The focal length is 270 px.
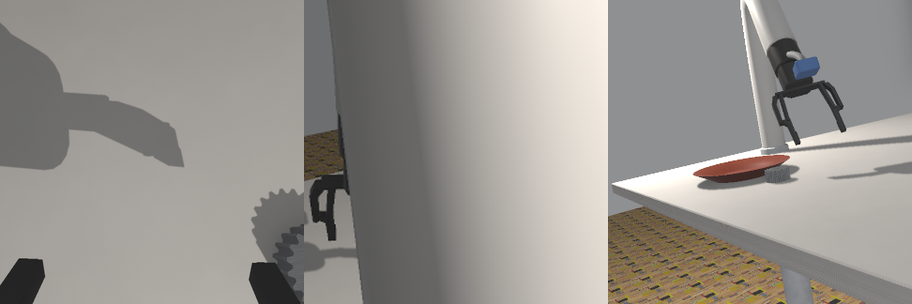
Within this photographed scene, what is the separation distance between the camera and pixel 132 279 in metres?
0.172

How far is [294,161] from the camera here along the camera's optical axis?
0.604 feet

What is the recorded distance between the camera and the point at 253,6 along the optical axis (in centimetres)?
22.0

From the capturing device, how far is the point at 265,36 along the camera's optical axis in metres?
0.212

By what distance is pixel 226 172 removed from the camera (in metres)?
0.186

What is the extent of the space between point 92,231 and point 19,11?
0.652ft

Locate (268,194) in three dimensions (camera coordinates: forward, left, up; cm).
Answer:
(18.0, -7.7, -2.8)

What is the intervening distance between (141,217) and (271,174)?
92mm

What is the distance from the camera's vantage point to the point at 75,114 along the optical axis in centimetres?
20.7

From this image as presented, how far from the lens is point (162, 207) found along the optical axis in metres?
0.183

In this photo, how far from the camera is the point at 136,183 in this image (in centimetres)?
18.9

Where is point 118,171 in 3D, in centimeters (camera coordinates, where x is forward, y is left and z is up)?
(19.2, 2.3, -1.4)

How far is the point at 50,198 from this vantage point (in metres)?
0.191

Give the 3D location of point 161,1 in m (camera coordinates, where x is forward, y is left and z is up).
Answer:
(0.229, -0.008, 0.126)

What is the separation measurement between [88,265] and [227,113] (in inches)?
5.54
